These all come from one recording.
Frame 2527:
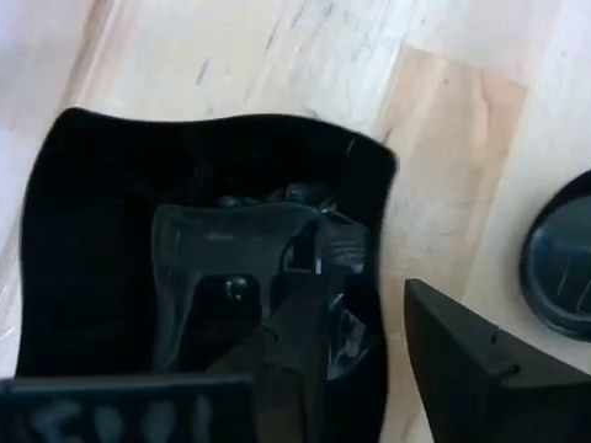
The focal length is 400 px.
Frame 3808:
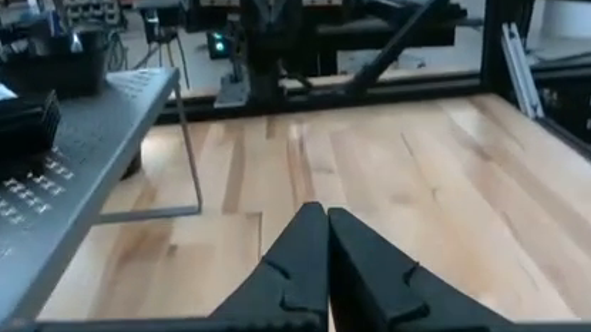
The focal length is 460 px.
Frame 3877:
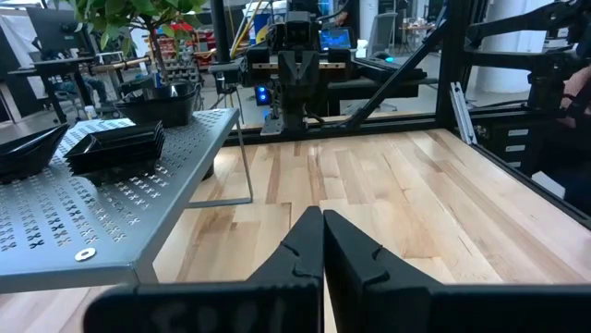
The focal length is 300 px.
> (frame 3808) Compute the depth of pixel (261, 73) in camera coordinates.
~69.5 centimetres.
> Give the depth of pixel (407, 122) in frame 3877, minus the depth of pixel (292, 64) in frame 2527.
60.2 centimetres.
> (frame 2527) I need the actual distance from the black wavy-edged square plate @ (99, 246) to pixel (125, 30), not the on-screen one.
~7.7 centimetres.
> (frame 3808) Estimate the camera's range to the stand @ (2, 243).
~21.0 centimetres.
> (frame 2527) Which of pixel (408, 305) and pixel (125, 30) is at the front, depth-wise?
Pixel (408, 305).
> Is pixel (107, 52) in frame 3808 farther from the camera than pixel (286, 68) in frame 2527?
Yes.
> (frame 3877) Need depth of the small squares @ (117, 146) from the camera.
~26.3 centimetres.
